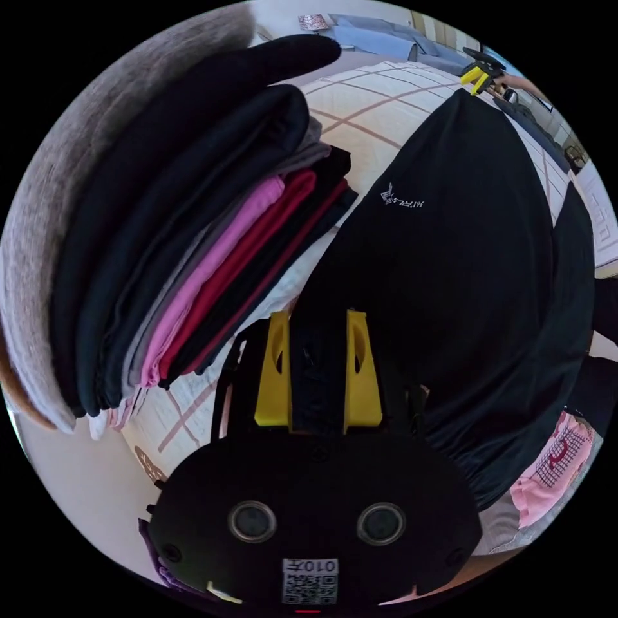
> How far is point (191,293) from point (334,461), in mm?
148 millimetres
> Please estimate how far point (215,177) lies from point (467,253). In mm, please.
229 millimetres
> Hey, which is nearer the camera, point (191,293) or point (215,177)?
point (215,177)
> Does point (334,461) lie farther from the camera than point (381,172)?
no
